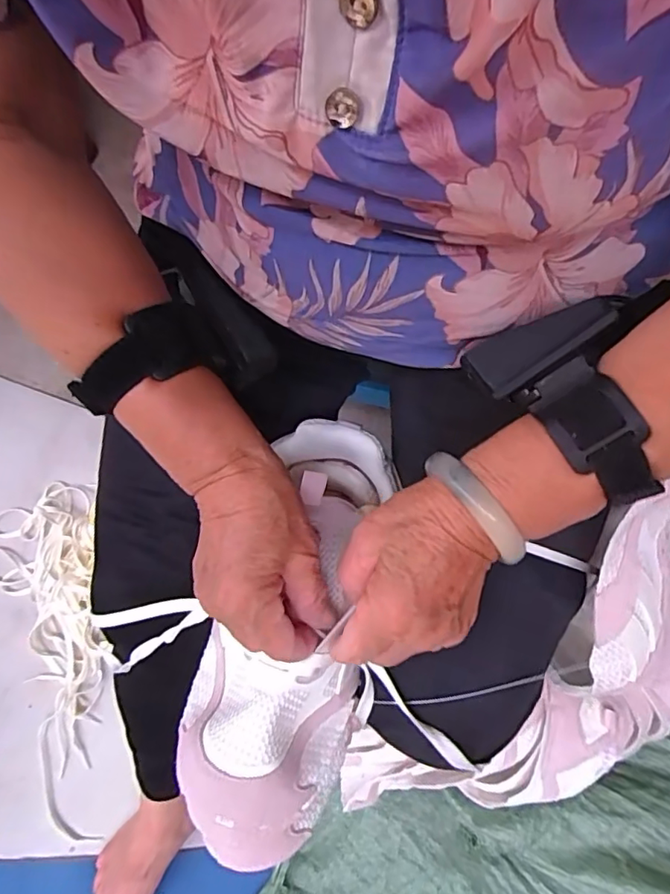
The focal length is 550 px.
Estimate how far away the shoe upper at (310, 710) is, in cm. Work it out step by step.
Endpoints: (369, 434), (222, 865)
Real size: about 28.8 cm
Size in pixels = sqrt((369 - 222)^2 + (865 - 434)^2) = 455 px
Distance from the camera = focal length * real size / size in pixels = 550 * 28.8 / 455 = 34.8 cm
